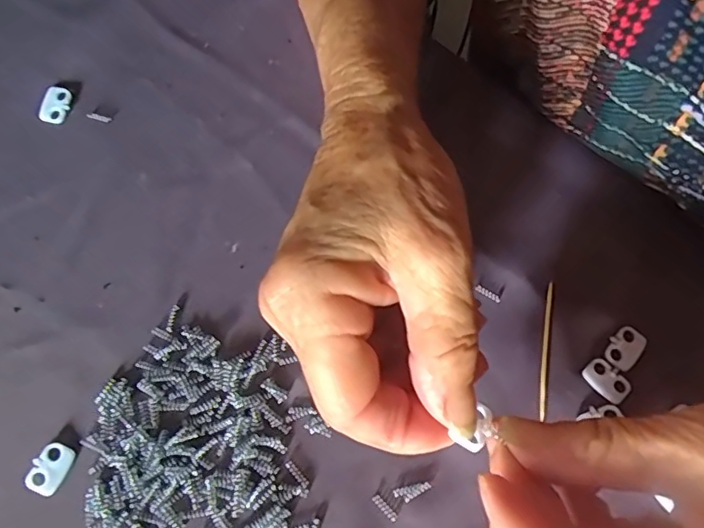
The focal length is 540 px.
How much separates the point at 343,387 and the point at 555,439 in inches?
2.62

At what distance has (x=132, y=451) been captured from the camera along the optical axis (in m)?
0.21

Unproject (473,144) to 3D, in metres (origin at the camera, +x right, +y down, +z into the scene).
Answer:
(0.059, -0.058, 0.261)

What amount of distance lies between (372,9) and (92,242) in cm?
15.9

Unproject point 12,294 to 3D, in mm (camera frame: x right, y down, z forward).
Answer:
(-150, 13, 239)

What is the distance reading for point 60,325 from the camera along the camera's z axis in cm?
23.5

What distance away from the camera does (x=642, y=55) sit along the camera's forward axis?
0.668ft

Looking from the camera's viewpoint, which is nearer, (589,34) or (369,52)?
(369,52)

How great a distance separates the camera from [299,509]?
0.690 ft

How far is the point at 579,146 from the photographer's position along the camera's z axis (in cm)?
26.4

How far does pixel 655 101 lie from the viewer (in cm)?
21.1

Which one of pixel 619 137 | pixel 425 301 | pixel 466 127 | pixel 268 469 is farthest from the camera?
pixel 466 127

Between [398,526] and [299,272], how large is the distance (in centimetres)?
11.7

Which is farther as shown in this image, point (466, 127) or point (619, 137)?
point (466, 127)

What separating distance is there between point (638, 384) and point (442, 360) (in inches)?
4.47

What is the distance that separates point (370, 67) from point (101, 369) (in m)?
0.16

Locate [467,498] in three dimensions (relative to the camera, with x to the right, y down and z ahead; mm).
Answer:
(44, 91, 209)

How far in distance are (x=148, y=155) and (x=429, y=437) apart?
0.19 m

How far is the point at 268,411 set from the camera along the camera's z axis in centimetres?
22.0

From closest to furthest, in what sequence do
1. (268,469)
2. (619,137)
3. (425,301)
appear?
1. (425,301)
2. (268,469)
3. (619,137)

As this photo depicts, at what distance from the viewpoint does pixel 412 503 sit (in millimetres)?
210

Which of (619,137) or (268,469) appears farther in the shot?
(619,137)

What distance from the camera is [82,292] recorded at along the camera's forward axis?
239 millimetres
